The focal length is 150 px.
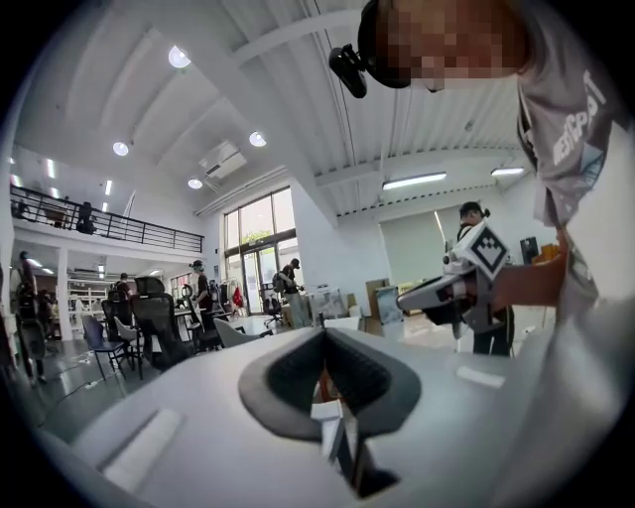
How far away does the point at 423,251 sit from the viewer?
143.17 inches

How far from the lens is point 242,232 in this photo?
5.421m

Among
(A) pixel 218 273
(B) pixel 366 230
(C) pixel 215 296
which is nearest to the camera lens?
(C) pixel 215 296

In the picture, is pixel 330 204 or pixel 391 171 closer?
pixel 391 171

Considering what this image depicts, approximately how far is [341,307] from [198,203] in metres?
7.050

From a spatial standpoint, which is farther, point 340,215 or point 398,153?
point 340,215

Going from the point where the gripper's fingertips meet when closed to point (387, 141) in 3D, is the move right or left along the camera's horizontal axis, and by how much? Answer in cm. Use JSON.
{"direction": "right", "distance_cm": 90.8}

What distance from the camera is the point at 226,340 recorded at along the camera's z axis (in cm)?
99.3

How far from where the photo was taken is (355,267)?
155.08 inches

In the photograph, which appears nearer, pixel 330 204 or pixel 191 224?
pixel 330 204

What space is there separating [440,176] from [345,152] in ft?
5.570

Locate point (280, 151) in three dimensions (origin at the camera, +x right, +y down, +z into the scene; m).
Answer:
(-0.427, -1.100, 1.396)

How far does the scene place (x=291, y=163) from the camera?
1626 mm

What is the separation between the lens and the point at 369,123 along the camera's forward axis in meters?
1.387

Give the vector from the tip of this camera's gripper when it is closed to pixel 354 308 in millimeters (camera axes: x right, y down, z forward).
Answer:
(819, 1251, 3341)

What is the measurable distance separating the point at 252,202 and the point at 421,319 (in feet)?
21.323

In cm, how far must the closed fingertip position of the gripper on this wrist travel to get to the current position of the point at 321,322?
149.6

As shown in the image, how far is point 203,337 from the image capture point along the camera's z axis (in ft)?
4.653

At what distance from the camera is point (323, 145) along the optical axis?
66.17 inches

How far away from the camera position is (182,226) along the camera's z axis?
4695 millimetres

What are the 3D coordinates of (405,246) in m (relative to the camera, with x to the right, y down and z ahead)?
(2.308, -0.202, 3.768)

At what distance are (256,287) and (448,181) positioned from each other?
258.96 inches

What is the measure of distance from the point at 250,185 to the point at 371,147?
4497 mm

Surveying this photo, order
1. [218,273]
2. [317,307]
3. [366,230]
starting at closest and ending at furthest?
[317,307] → [366,230] → [218,273]

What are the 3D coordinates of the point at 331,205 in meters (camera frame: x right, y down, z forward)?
(0.266, -1.110, 3.360)

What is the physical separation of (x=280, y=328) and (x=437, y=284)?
375.6 cm

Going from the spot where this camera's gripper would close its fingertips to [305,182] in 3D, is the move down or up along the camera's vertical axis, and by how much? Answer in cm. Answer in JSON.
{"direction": "up", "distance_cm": 108.5}
